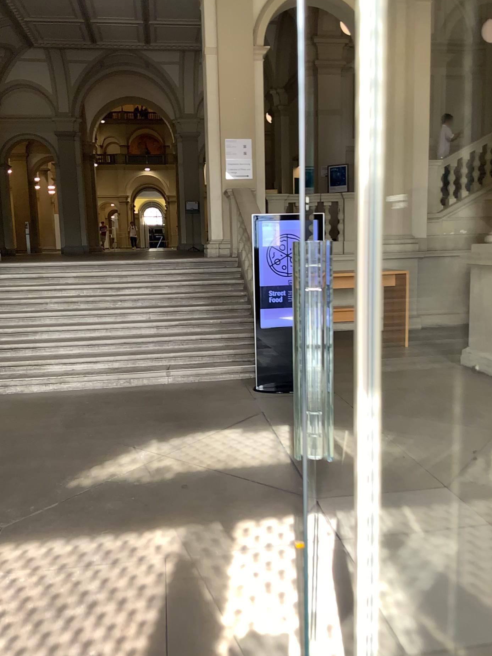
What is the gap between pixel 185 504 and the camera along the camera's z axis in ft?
11.1

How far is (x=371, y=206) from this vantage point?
5.28ft

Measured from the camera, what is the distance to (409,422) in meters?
4.70

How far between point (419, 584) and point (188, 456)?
77.6 inches

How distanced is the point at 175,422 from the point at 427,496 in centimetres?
225

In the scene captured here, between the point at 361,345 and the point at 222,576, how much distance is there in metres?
1.54

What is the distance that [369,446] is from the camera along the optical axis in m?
1.66

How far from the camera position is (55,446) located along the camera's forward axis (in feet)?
14.2

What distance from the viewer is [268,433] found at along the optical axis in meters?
4.59

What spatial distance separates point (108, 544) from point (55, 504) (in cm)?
64

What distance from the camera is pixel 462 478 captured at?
3589 millimetres

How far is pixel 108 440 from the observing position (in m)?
4.43

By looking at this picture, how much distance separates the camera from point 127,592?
252 centimetres

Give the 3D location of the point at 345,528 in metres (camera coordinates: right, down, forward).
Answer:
(0.53, 1.08, 3.06)

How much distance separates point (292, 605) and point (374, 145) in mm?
1882

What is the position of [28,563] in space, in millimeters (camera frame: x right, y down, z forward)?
(-1057, 1145, 2767)

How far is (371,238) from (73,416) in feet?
13.2

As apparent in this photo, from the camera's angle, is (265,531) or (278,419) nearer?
(265,531)

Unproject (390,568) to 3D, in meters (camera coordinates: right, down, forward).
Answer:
(0.68, 1.12, 2.67)
